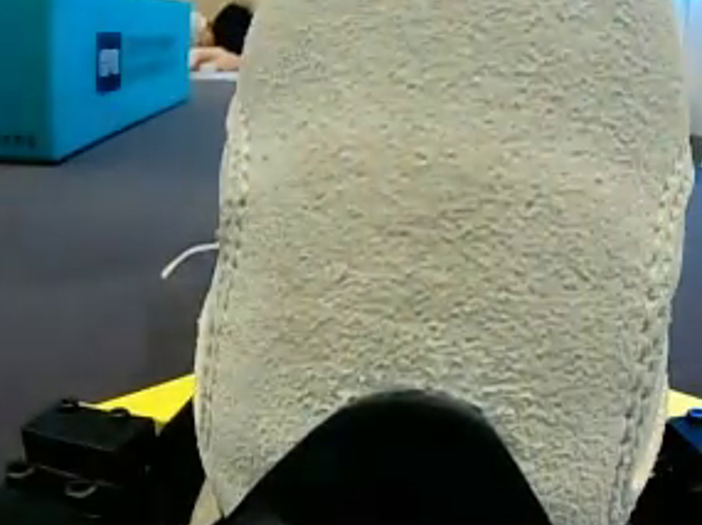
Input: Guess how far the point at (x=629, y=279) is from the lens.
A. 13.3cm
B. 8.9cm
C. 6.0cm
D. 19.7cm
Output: C
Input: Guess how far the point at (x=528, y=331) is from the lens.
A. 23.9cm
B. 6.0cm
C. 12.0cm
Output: B
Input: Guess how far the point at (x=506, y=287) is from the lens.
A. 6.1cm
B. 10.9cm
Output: A
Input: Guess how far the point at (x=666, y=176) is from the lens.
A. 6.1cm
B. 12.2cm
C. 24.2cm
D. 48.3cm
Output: A
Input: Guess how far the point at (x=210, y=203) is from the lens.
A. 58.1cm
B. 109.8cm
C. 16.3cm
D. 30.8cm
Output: D
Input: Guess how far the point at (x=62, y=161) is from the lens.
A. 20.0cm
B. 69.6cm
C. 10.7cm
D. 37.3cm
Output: D
